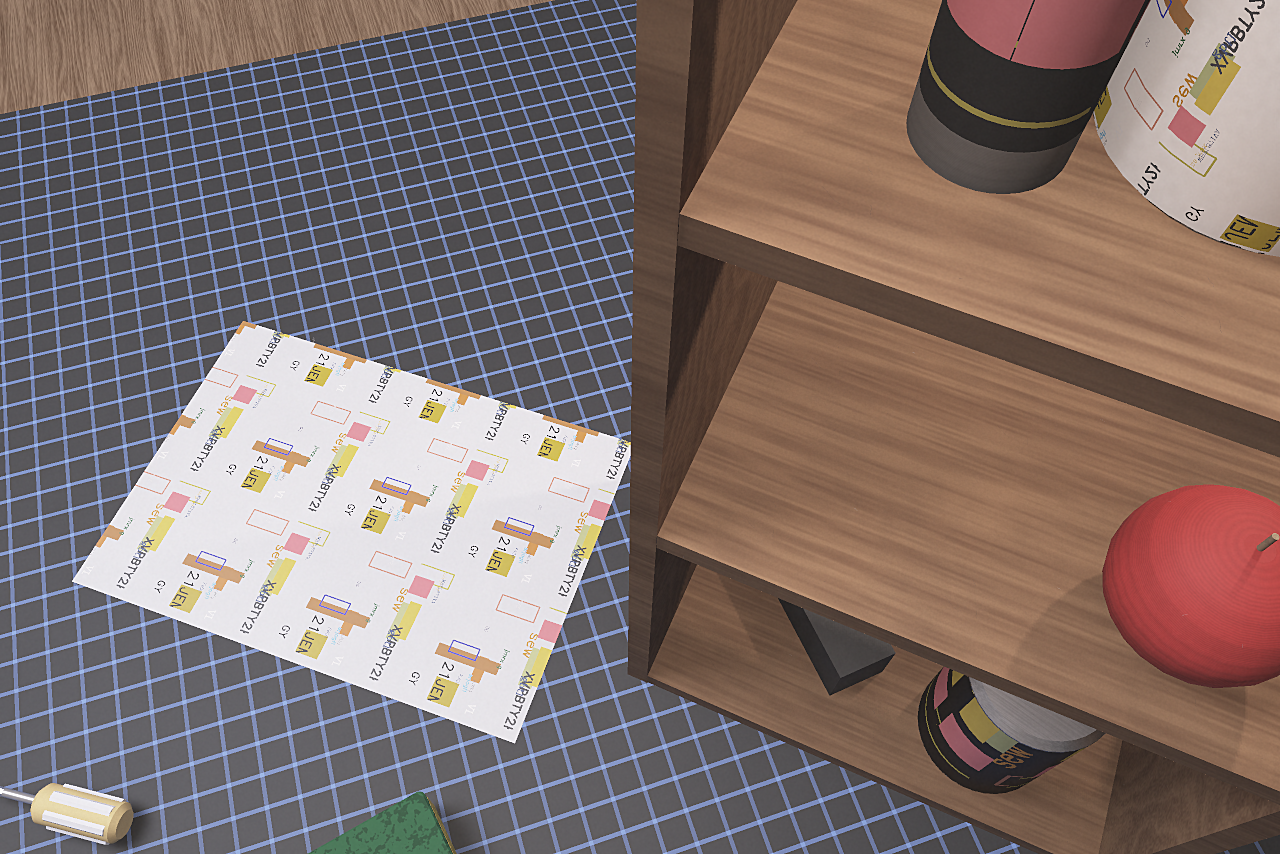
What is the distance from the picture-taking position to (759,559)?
0.441 metres

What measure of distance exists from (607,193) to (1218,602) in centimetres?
56.2

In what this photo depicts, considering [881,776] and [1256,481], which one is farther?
[881,776]

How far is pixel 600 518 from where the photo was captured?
684 mm

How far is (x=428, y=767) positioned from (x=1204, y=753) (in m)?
0.398

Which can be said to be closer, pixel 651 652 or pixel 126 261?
pixel 651 652

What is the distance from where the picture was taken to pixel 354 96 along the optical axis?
86.9cm

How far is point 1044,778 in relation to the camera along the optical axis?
59.5cm

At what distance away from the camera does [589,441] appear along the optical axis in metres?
0.712

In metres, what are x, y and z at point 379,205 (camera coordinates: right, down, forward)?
(-0.200, -0.170, 0.812)

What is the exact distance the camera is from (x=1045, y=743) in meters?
0.497

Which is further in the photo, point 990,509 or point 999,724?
point 999,724

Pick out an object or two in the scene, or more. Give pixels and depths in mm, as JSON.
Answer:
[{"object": "screwdriver", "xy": [77, 812], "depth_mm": 569}]

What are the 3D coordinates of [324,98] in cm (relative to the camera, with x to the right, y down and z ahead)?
(-25.8, -26.9, 86.7)

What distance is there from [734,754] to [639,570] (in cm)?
18.5

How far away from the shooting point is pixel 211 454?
2.306 ft

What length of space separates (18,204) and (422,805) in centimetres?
57.1

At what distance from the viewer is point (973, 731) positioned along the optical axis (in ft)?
1.734
